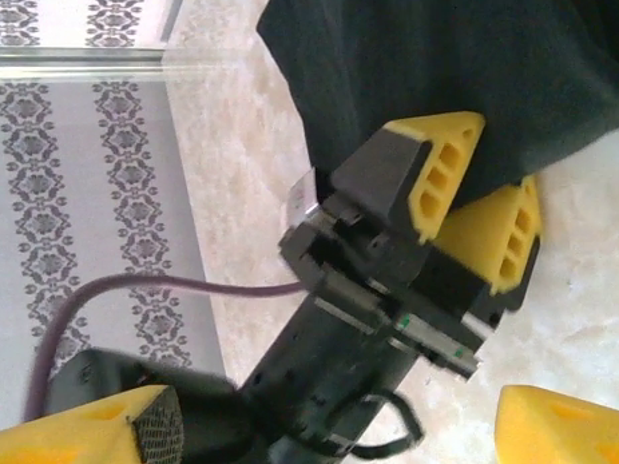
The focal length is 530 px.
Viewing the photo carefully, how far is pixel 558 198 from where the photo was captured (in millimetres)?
235

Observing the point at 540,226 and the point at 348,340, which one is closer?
the point at 348,340

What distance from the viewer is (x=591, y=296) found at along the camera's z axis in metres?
0.228

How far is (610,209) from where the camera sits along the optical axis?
8.39 inches

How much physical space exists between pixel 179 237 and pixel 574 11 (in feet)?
2.417

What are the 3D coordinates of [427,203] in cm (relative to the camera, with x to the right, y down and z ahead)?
(4.6, -1.1, 20.4)

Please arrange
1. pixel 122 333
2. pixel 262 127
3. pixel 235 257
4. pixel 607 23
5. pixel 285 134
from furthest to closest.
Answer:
1. pixel 122 333
2. pixel 235 257
3. pixel 262 127
4. pixel 285 134
5. pixel 607 23

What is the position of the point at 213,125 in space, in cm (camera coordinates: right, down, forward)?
(-12.0, -13.4, 66.0)

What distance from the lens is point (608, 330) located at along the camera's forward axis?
222 mm

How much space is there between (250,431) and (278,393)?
0.065 ft

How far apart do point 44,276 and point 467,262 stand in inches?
27.35

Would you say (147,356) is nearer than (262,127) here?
No

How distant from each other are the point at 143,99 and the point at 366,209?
2.495 feet

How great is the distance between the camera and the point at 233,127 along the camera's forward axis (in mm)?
596

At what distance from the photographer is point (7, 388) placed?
2.353 feet

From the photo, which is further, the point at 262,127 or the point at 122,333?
the point at 122,333

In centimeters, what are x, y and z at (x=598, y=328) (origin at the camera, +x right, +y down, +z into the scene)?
(12.8, 4.3, 22.7)

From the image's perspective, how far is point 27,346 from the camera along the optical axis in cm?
73.6

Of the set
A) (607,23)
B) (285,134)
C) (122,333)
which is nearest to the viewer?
(607,23)

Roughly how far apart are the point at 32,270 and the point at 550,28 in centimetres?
75.4

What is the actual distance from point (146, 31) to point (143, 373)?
2.431 ft

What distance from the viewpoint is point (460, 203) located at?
0.793 feet

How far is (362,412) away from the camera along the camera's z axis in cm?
22.2
